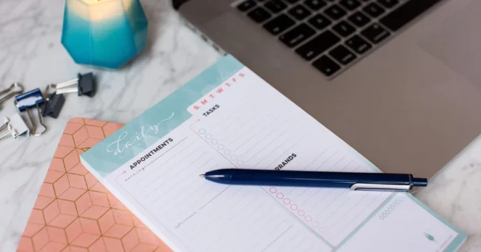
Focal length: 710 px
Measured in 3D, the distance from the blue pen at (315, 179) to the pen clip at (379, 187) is 4.3 centimeters.
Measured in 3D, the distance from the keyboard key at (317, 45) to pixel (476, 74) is 12.4 centimeters.
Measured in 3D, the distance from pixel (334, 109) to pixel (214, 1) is 14.4 centimeters.
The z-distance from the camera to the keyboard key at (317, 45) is 56.1 centimeters.
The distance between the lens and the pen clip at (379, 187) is 46.7 centimeters.
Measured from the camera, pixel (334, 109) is 52.2 centimeters away.
